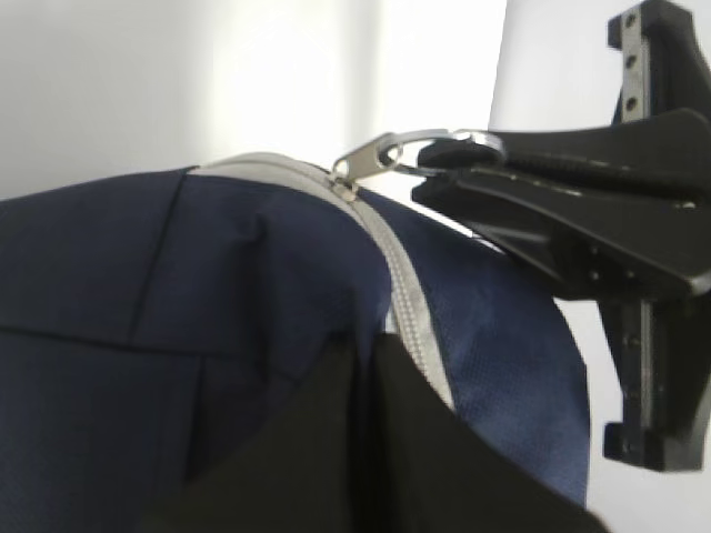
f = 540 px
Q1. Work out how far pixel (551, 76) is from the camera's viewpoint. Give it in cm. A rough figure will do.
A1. around 58 cm

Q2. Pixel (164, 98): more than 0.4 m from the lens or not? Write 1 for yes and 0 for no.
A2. 0

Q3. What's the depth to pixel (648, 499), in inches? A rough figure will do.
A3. around 24 in

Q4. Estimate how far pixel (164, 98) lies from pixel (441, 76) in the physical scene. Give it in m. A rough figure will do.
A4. around 0.30 m

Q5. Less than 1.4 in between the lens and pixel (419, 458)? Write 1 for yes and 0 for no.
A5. 0

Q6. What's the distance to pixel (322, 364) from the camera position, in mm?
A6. around 100 mm

